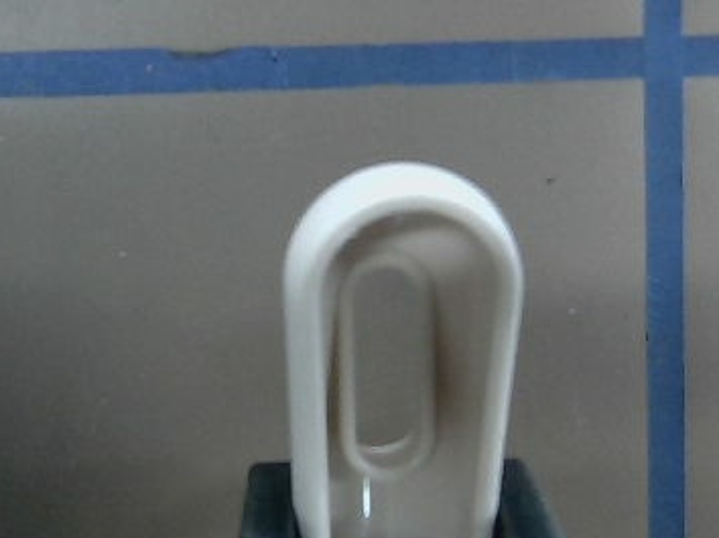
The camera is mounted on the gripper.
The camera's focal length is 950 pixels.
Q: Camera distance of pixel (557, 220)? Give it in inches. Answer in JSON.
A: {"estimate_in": 9.1}
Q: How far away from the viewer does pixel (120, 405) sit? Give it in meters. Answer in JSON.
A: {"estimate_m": 0.218}
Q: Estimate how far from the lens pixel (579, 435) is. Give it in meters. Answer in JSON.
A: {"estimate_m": 0.236}
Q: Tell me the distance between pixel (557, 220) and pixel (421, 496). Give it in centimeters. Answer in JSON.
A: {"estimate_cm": 9.4}
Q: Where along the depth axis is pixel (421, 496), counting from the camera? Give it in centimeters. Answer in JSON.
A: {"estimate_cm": 15.9}
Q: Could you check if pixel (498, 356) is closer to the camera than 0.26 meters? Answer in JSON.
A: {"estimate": true}
